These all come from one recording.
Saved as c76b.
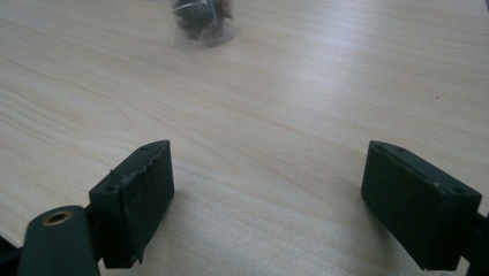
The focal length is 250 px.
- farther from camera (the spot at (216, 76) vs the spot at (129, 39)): spot at (129, 39)
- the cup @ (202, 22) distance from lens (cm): 16
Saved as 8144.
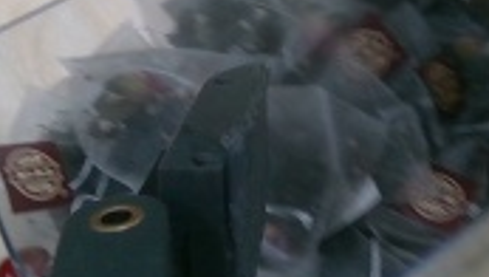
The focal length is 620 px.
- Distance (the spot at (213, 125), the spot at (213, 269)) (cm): 2
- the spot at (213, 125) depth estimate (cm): 8
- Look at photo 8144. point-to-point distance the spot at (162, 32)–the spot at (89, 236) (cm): 12
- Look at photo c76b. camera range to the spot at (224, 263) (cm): 9
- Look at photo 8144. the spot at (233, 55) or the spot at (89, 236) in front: spot at (89, 236)
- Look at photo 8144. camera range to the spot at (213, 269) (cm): 8
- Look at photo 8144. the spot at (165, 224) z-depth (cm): 7
